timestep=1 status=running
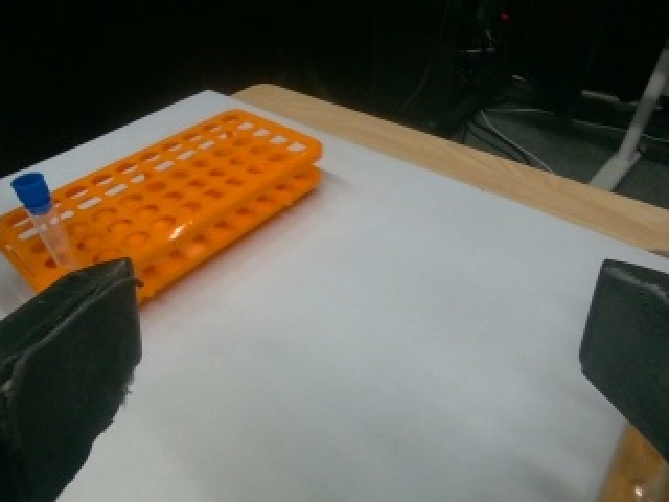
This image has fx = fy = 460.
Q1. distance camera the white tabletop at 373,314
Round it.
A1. 31 centimeters

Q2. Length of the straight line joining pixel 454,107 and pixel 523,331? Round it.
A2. 159 centimeters

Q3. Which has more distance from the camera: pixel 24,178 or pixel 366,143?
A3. pixel 366,143

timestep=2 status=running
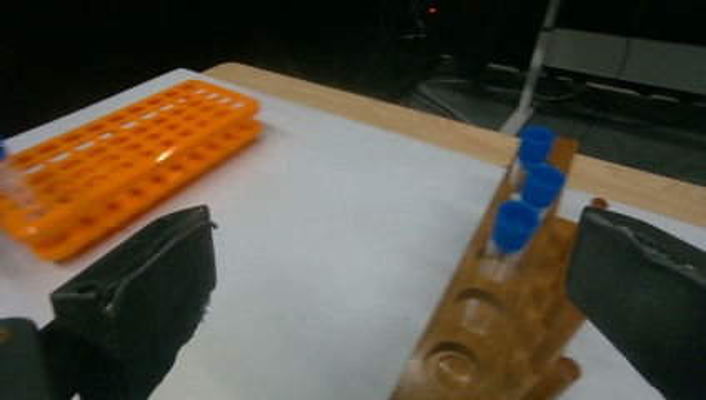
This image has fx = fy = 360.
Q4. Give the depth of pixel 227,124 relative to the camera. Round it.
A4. 37 centimeters

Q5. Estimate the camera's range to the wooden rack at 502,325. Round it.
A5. 15 centimeters

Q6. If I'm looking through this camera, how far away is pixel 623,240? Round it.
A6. 7 centimeters

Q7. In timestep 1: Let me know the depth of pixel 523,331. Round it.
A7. 30 centimeters

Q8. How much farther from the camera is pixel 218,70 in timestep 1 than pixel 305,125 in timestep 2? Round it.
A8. 96 centimeters

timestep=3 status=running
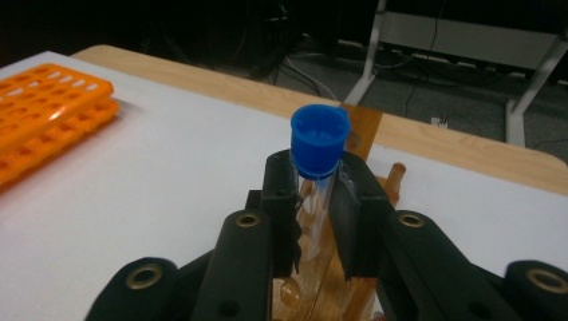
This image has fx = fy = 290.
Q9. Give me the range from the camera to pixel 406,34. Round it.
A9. 145 centimeters

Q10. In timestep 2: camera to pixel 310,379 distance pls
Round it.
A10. 22 centimeters

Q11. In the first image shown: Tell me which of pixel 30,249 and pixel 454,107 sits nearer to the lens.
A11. pixel 30,249

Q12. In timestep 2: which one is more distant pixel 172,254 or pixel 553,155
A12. pixel 553,155

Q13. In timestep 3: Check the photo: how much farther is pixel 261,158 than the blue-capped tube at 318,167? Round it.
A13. 24 centimeters

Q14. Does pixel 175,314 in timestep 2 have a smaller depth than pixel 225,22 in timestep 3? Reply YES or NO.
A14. YES

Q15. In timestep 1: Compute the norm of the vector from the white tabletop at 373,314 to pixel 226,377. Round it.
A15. 10 centimeters

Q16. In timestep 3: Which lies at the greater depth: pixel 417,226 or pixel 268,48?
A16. pixel 268,48

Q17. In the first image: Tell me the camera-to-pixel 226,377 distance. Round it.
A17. 27 centimeters

